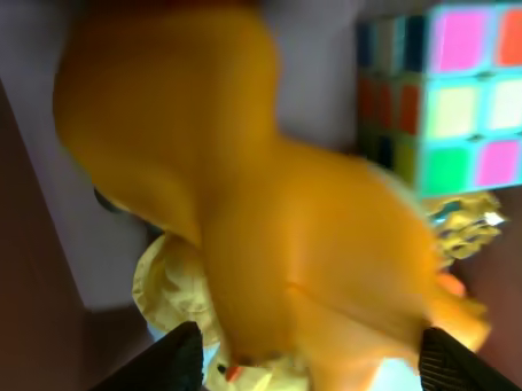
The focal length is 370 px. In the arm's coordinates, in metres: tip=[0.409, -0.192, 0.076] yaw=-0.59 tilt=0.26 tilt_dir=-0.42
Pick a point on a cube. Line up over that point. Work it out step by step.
Cube: pixel (496, 92)
Spot straight below the gripper: (309, 339)
Offset right in the image ≈ 0.062 m
Offset up in the image ≈ 0.057 m
Image right, in the arm's axes = (cos(yaw), sin(yaw)) = (cos(-0.59), sin(-0.59)) = (0.831, -0.556)
Image up, in the arm's axes = (-sin(yaw), cos(yaw)) = (0.556, 0.831)
Move = offset right × image right + offset up × image up = 0.062 × (0.831, -0.556) + 0.057 × (0.556, 0.831) = (0.083, 0.013) m
Goal = tip + move = (0.409, -0.192) + (0.083, 0.013) = (0.492, -0.179) m
Distance to move = √(0.083² + 0.013²) = 0.084 m
Already lined up (within 0.02 m)? 0.084 ≥ 0.02, so no
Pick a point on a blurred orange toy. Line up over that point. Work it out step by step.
Blurred orange toy: pixel (289, 229)
Spot straight below the gripper: (309, 339)
Offset right in the image ≈ -0.003 m
Offset up in the image ≈ 0.028 m
Image right, in the arm's axes = (cos(yaw), sin(yaw)) = (cos(-0.59), sin(-0.59)) = (0.831, -0.556)
Image up, in the arm's axes = (-sin(yaw), cos(yaw)) = (0.556, 0.831)
Move = offset right × image right + offset up × image up = -0.003 × (0.831, -0.556) + 0.028 × (0.556, 0.831) = (0.013, 0.025) m
Goal = tip + move = (0.409, -0.192) + (0.013, 0.025) = (0.422, -0.167) m
Distance to move = √(0.013² + 0.025²) = 0.028 m
Already lined up (within 0.02 m)? 0.028 ≥ 0.02, so no
